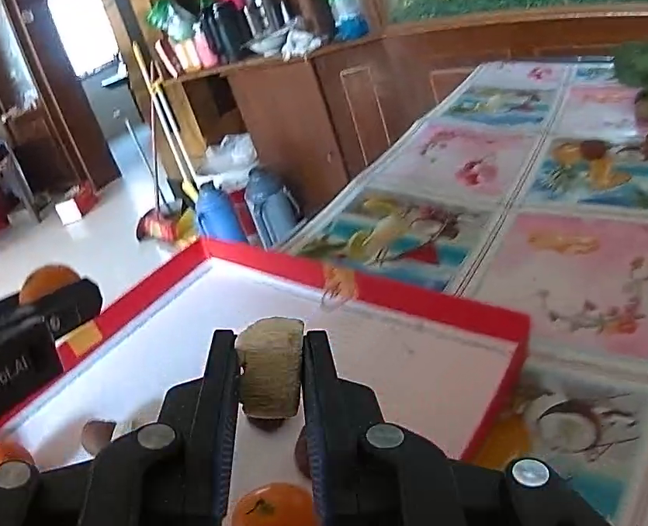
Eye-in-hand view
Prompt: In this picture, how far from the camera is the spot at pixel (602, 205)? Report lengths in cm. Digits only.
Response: 32.6

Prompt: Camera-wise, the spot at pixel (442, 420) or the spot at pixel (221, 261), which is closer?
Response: spot at pixel (442, 420)

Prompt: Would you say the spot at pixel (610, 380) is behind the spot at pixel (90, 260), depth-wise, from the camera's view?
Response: no

